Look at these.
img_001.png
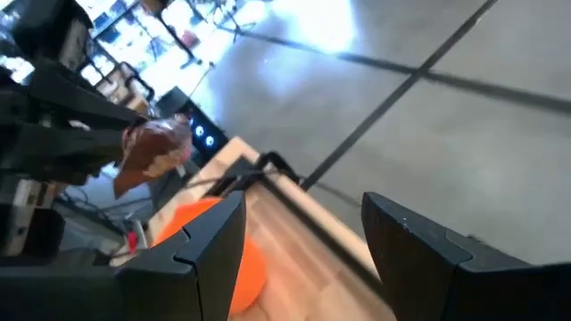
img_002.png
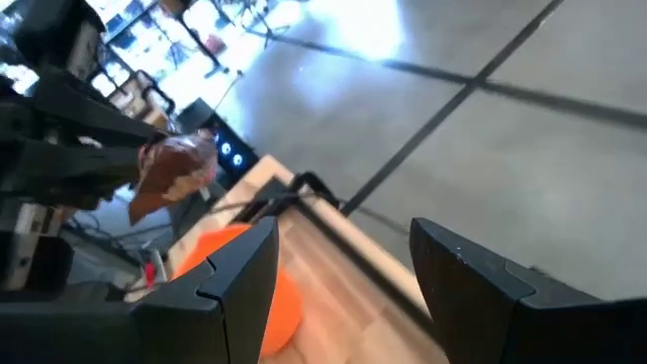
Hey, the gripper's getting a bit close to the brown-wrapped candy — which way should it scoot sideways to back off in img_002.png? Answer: right
